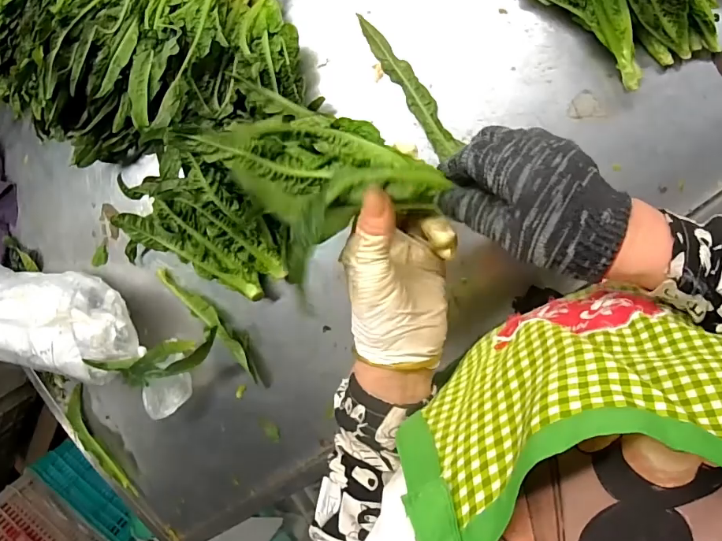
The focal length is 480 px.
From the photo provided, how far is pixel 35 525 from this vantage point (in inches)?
39.89

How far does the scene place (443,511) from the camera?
202 millimetres

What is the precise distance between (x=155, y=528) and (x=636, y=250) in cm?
69.1

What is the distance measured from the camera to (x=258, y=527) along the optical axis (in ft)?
3.313

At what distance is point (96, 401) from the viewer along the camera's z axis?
0.575m

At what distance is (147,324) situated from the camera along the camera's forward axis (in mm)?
542

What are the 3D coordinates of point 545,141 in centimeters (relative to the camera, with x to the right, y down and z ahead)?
(11.1, -8.3, 27.6)

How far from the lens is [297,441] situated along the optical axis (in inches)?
20.79

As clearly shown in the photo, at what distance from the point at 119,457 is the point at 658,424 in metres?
0.653

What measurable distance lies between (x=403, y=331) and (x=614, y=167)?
0.949ft

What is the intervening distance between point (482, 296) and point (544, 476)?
33.8cm

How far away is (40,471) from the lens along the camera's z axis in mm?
1108

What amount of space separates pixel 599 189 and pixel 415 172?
11.8 centimetres

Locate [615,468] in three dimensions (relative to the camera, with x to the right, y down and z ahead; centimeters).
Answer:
(11.5, 8.7, 18.3)

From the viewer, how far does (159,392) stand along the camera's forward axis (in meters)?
0.496

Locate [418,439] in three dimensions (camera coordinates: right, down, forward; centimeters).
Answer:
(3.3, 10.0, 27.3)

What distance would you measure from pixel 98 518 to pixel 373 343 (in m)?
1.355

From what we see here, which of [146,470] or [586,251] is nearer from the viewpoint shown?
[586,251]

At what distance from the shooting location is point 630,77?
1.246 feet
